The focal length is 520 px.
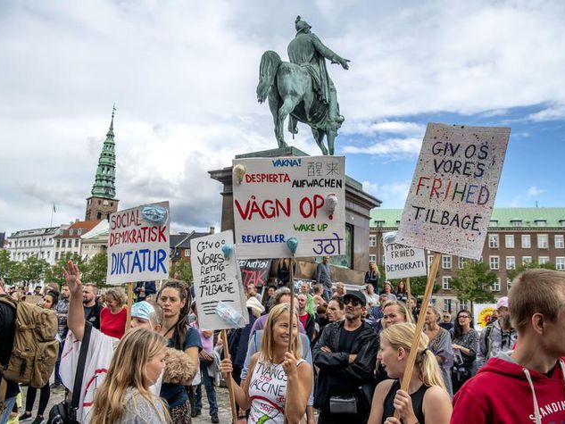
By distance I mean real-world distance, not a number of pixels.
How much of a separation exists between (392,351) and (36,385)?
2.80 meters

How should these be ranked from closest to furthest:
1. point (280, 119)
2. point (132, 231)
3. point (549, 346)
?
1. point (549, 346)
2. point (132, 231)
3. point (280, 119)

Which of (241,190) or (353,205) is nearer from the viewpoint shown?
(241,190)

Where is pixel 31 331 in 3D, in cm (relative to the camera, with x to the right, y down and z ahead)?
(-197, 94, 412)

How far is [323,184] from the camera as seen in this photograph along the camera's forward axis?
429cm

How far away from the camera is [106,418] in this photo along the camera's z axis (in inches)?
111

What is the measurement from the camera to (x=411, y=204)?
3403mm

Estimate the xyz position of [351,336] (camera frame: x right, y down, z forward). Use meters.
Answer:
(0.68, 1.23, 5.15)

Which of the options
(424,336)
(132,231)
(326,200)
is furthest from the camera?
(132,231)

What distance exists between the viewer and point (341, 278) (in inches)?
569

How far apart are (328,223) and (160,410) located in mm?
1951

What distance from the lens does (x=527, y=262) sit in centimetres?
7545

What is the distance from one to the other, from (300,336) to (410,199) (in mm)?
1757

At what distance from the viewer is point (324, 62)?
52.5 feet

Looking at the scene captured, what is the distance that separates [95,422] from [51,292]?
7.58 metres

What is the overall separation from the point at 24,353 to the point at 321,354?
256 cm

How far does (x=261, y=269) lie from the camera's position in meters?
12.5

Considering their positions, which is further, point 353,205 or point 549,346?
point 353,205

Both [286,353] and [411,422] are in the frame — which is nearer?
[411,422]

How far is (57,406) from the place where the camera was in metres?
3.45

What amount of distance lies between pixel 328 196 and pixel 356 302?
55.6 inches

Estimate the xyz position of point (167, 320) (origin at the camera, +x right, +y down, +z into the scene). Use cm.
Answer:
(-102, 97, 465)

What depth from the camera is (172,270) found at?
78.3 metres
